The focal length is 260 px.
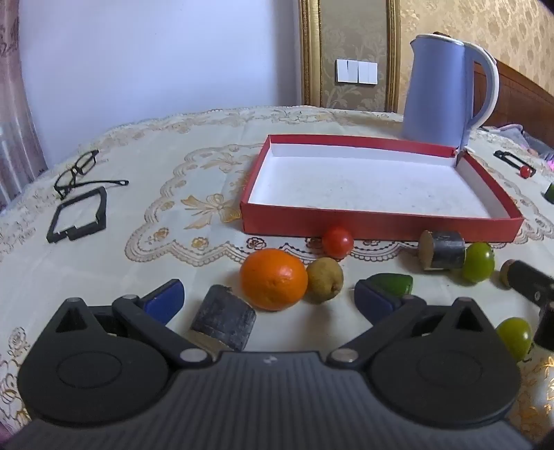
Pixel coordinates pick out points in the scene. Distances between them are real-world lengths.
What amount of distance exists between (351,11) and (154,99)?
0.82 m

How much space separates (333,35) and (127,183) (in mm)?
849

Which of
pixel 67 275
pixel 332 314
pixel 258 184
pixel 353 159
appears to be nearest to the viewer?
pixel 332 314

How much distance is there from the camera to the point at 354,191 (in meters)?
0.29

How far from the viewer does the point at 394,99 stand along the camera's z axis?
0.89 meters

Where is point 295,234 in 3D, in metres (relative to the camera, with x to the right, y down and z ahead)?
(0.023, 0.014, 0.231)

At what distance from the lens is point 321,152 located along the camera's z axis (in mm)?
367

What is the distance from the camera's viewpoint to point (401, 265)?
0.645 ft

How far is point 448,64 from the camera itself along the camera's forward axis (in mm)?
320

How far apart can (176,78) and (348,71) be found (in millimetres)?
645

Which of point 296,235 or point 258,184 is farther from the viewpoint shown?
point 258,184

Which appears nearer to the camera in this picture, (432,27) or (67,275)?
(67,275)

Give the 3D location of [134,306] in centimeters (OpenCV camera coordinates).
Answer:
(-5.1, 3.3, 8.4)

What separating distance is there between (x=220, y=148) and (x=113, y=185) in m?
0.19

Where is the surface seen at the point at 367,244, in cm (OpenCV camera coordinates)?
(8.8, 2.3, 22.1)

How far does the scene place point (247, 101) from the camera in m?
0.93

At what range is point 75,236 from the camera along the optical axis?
0.783 feet

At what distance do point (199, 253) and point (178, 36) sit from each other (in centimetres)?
92.3

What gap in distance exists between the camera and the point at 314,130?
48.3 centimetres

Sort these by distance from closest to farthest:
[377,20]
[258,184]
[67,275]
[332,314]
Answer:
[332,314] < [67,275] < [258,184] < [377,20]

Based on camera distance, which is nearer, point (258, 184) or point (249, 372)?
point (249, 372)

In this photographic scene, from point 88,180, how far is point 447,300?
1.733 ft

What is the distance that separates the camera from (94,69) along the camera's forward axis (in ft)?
2.38
